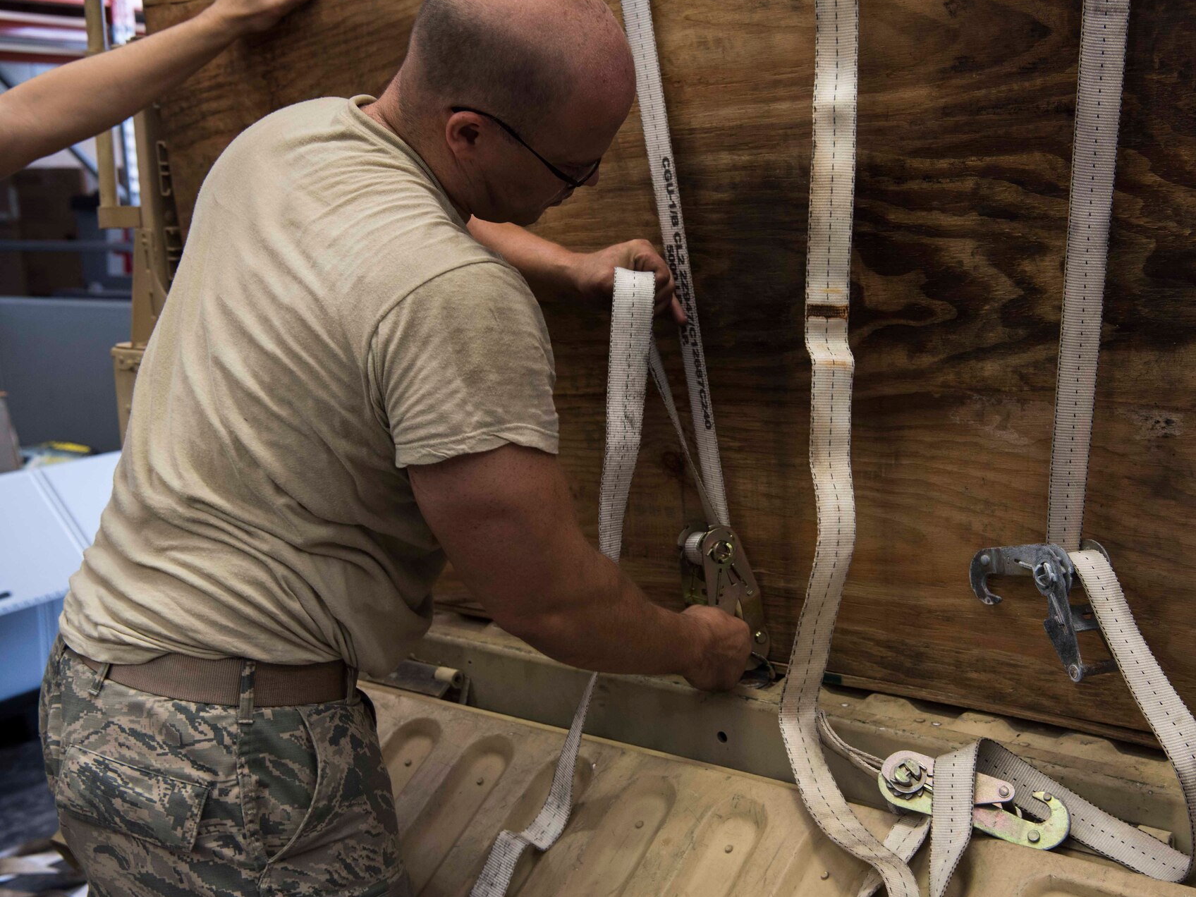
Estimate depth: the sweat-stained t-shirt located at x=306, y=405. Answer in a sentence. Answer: The camera is separated from the sweat-stained t-shirt located at x=306, y=405 by 1.46 meters.
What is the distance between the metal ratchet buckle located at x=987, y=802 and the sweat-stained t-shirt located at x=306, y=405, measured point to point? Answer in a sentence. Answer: The distance from the metal ratchet buckle located at x=987, y=802 to the sweat-stained t-shirt located at x=306, y=405 is 0.80 meters.
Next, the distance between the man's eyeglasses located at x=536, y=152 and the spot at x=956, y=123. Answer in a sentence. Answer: The vector from the man's eyeglasses located at x=536, y=152 to the spot at x=956, y=123 has a length of 0.42 meters.
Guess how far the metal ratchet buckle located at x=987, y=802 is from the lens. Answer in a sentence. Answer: Relative to the camera, the metal ratchet buckle located at x=987, y=802 sits at a depth of 1.60 meters.
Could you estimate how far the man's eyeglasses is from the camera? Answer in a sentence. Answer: The man's eyeglasses lies at roughly 1.48 meters from the camera.
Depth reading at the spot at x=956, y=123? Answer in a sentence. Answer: The camera sees the spot at x=956, y=123 at a depth of 1.53 meters.
